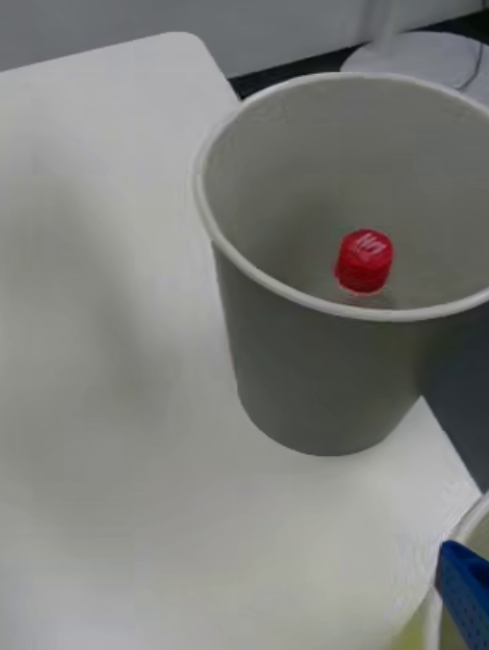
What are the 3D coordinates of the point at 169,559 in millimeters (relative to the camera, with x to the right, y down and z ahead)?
(-58, 183, 475)

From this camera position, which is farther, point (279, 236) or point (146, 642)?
point (279, 236)

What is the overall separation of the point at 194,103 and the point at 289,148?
1.251 ft

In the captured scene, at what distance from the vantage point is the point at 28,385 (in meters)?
0.564

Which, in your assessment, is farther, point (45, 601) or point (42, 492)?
point (42, 492)

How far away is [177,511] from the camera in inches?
19.63

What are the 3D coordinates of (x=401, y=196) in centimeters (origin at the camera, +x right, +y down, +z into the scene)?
(12.0, -9.8, 50.4)

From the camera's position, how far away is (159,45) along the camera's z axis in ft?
2.898

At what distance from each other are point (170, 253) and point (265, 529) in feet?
1.002

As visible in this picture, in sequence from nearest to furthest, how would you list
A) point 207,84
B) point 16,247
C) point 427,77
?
point 16,247 < point 207,84 < point 427,77

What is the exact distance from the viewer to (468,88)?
6.652 ft

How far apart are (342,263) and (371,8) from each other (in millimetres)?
2020

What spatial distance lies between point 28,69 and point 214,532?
675 mm

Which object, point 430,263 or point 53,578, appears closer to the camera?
point 53,578

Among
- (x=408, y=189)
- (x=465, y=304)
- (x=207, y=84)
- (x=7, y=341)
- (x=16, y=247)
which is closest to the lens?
(x=465, y=304)

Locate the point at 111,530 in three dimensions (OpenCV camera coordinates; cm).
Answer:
(-10.6, 16.5, 48.7)

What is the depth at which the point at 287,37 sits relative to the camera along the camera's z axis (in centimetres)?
205.8

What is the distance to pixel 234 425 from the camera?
547mm

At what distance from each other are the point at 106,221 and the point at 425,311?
444mm

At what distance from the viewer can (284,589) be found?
0.464m

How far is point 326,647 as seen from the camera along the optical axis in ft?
1.442

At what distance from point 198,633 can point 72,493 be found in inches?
5.96

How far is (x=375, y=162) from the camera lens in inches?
19.37
